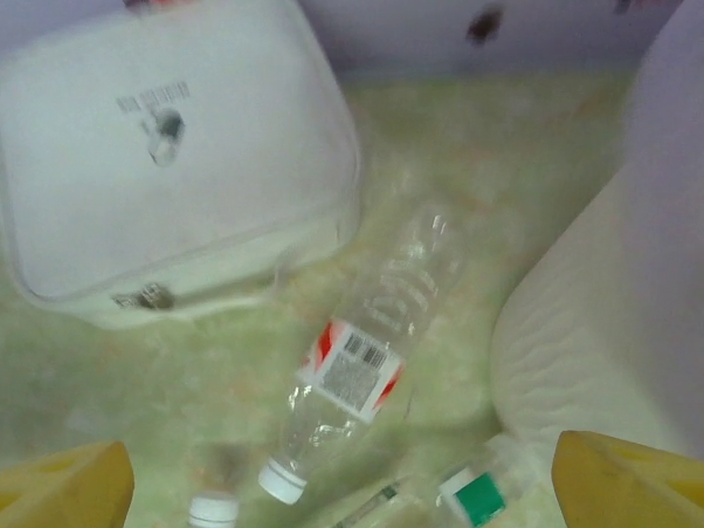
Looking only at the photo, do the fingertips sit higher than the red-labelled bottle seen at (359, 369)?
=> No.
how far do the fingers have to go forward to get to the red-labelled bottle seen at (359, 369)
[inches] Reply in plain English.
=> The remaining forward travel before the fingers are even with the red-labelled bottle seen at (359, 369) is 7.1 in.
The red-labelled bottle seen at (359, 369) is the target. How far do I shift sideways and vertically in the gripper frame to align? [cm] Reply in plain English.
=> To center the red-labelled bottle seen at (359, 369) on the tool axis, the gripper moves 1.6 cm to the right and 10.6 cm down.
